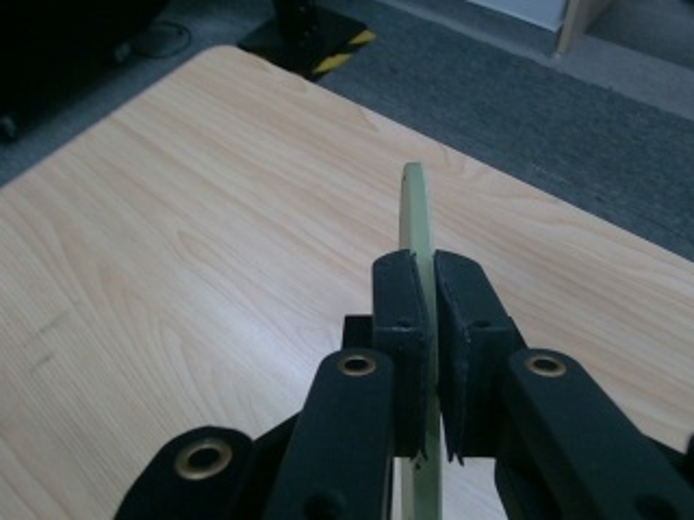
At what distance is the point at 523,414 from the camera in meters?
0.063

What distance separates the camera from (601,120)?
115.6 cm

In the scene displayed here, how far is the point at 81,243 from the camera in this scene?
1.174 feet

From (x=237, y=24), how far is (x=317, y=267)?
60.39 inches

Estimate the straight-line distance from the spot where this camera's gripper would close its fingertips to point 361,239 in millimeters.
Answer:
220

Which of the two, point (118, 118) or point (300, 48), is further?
point (300, 48)

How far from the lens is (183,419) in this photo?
0.277 metres

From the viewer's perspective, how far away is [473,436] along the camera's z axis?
77 millimetres

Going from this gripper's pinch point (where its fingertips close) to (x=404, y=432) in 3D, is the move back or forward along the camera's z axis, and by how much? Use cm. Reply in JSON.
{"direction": "back", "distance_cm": 3.4}

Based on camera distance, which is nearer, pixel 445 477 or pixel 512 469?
pixel 512 469

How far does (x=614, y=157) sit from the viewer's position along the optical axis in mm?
1090

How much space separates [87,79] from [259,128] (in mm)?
1415

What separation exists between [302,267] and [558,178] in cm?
94.2

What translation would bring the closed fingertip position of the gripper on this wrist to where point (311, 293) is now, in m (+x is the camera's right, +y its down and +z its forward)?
(-0.040, 0.016, 0.201)

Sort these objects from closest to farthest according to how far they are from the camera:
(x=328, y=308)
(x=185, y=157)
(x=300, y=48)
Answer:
(x=328, y=308), (x=185, y=157), (x=300, y=48)

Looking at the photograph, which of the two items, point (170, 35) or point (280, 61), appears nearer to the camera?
point (280, 61)

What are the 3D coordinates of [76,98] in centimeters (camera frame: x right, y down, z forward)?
(-81.2, -48.9, 147.8)

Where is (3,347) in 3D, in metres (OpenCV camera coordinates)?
(-0.220, 0.057, 0.318)

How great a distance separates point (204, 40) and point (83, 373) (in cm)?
151.7

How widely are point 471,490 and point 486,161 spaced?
1.002 metres

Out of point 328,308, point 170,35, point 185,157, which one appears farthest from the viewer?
point 170,35

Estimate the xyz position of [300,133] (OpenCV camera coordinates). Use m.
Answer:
(-0.038, -0.105, 0.395)

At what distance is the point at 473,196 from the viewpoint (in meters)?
0.339

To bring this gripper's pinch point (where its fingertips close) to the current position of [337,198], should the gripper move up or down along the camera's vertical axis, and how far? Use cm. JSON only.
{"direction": "up", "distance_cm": 5.2}

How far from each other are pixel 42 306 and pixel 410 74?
1.212 metres

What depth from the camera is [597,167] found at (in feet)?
3.539

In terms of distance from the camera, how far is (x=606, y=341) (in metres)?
0.269
